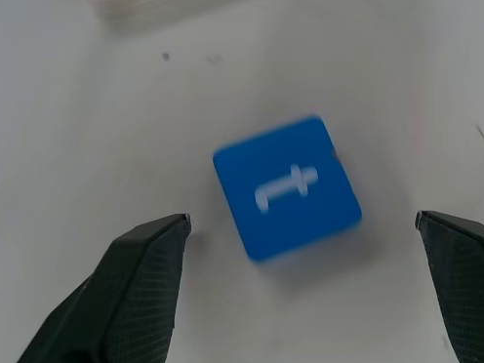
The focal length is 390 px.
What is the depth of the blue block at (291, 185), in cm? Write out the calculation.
Real size ≈ 3.4 cm
Endpoints: (230, 209), (342, 167)
Size in the image = sqrt((342 - 230)^2 + (209 - 167)^2) = 120 px
Distance = focal length * real size / size in the image = 390 * 3.4 / 120 = 11.1 cm
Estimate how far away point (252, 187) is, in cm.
10.8
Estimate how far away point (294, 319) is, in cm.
11.2
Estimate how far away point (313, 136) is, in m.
0.113
